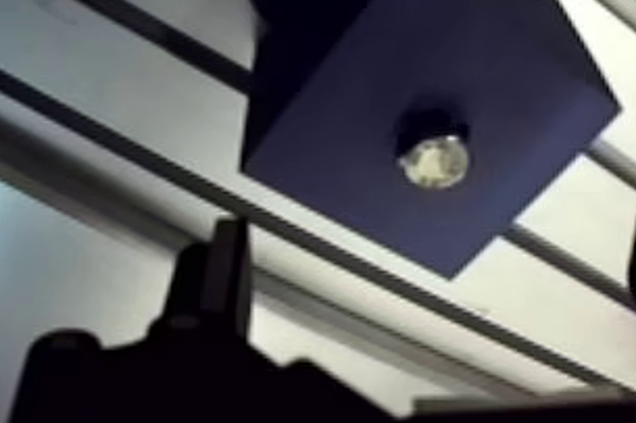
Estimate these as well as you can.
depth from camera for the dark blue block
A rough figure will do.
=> About 7 in.
